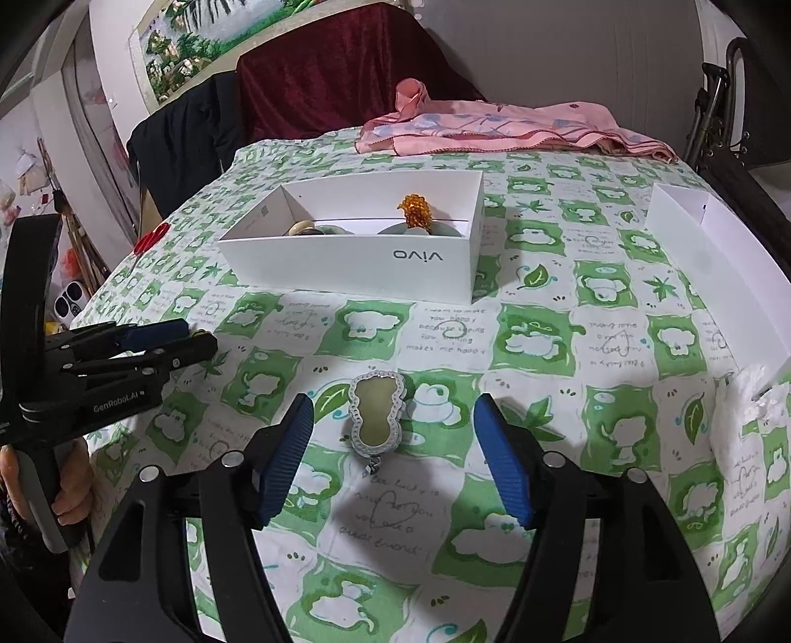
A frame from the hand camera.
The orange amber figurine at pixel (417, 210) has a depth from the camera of 204 millimetres.
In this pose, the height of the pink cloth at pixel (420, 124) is 63 millimetres.
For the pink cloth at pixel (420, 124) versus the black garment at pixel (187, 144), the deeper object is the black garment.
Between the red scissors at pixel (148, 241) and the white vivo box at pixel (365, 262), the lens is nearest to the white vivo box.
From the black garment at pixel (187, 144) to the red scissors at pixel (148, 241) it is 560 millimetres.
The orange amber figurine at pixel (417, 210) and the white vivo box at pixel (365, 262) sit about 65 millimetres from each other.
